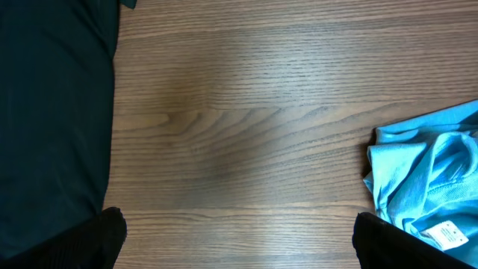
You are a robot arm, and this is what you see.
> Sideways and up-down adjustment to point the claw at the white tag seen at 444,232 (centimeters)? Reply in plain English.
Aligning the claw with the white tag seen at 444,232 in the gripper frame takes 24.6 cm to the right and 16.0 cm down.
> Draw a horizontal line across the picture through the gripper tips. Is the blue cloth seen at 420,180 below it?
No.
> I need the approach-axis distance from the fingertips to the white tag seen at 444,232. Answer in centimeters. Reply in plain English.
For the fingertips to be even with the white tag seen at 444,232, the arm must advance 13.8 cm.
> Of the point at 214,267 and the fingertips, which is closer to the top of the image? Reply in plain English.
The fingertips are closer to the top edge than the point at 214,267.
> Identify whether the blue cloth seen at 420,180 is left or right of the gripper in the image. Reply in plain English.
In this image, the blue cloth seen at 420,180 sits on the gripper's right.
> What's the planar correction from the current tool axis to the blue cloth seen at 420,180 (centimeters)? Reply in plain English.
In the gripper frame, pointing the fingers straight at the blue cloth seen at 420,180 calls for a shift of 20.2 cm to the right and 9.0 cm down.
